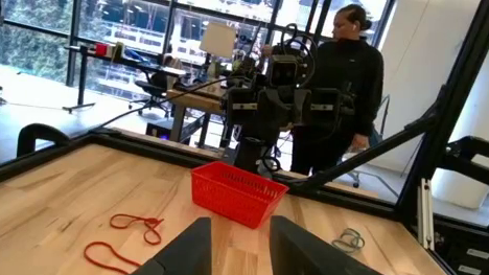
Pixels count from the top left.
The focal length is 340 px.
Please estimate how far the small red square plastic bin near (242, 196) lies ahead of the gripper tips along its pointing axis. 15.9 in
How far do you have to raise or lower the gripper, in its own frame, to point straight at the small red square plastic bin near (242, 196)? down: 6.5 in
